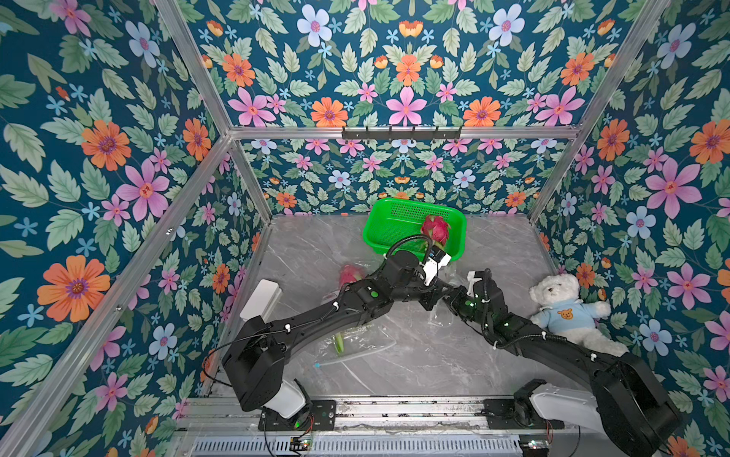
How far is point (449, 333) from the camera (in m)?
0.898
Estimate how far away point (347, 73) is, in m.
0.815
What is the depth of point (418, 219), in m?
1.176
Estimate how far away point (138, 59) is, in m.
0.645
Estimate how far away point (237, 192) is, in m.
1.044
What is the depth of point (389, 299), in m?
0.598
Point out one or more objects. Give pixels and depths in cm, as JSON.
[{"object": "aluminium front rail", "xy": [210, 427], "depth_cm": 74.2}, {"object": "black hook rail", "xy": [412, 135], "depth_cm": 93.2}]
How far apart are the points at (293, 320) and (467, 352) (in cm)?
59.8
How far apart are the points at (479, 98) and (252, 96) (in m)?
0.711
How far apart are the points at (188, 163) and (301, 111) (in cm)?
36.4
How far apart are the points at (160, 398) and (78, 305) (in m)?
0.329
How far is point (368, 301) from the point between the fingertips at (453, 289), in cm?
26.7
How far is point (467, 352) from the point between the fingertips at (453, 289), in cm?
26.7
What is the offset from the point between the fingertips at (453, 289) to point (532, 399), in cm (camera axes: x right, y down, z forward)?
15.6, 23.2, -9.5
